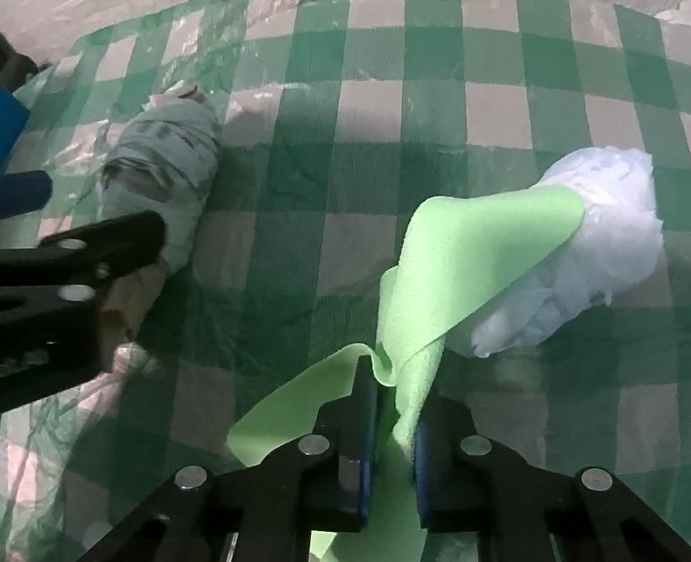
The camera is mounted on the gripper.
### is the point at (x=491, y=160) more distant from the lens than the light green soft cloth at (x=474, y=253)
Yes.

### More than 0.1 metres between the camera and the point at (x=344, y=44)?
Yes.

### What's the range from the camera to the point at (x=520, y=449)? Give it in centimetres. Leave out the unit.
12.0

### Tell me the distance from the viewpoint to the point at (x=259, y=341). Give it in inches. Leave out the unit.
5.9

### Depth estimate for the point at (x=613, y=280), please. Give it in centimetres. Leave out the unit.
9.4

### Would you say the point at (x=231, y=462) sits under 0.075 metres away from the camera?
No.

